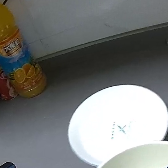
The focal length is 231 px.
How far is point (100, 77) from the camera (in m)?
0.505
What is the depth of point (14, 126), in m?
0.488
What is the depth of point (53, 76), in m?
0.563
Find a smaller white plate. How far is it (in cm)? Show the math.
Position in the image: (119, 122)
Edges: (68, 140), (164, 102)
Span in pixels = √((164 - 68)² + (140 - 102)²) = 103 px
Physical span ≈ 16.8 cm
Distance = focal length · physical span / span in pixels = 231 · 16.8 / 103 = 37.7 cm
